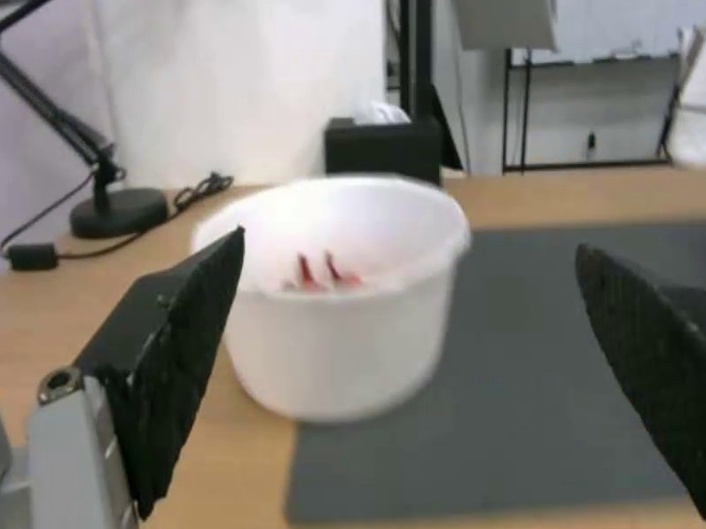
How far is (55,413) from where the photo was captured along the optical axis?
0.069 metres

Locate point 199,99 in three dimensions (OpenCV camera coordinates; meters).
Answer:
(-0.297, -0.241, 0.843)

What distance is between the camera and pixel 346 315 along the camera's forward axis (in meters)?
0.277

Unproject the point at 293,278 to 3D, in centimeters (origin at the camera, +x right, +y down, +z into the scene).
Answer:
(-6.4, 1.1, 46.9)

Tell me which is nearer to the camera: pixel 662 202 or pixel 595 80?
pixel 662 202

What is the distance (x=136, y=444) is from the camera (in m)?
0.078

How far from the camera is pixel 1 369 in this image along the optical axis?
1.354 feet

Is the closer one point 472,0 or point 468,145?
point 472,0

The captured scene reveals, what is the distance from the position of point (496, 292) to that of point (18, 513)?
1.444 ft

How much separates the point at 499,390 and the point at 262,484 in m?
0.187

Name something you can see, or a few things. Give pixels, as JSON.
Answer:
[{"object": "bowl", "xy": [344, 291]}]

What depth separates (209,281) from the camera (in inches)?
4.18

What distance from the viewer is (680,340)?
81mm

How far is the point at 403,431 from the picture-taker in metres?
0.315

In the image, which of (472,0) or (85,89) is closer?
(85,89)

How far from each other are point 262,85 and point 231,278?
2.516 feet

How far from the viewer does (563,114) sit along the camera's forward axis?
298.5 cm

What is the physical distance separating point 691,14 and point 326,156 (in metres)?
3.172
